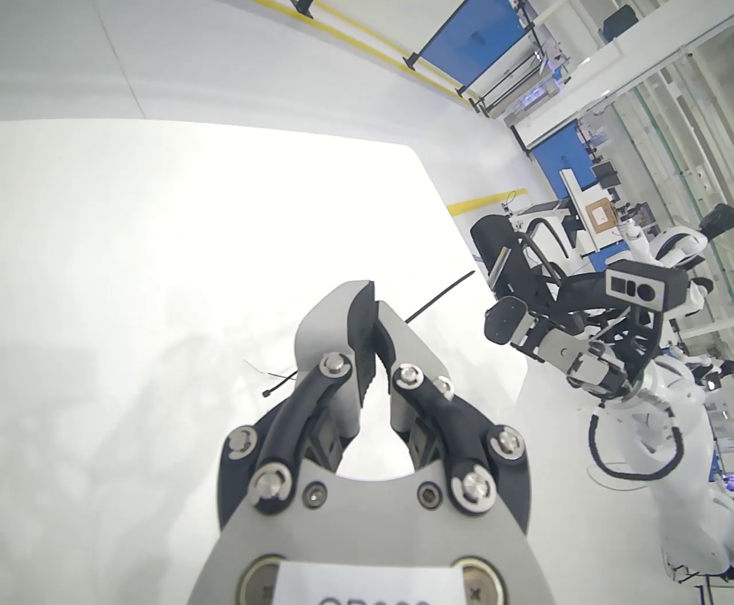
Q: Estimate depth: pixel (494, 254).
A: About 44.5 in from the camera.
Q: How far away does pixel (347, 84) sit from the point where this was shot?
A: 75.4 in.
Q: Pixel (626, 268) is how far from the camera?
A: Close to 10.5 in.
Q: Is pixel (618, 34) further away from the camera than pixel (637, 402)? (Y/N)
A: Y
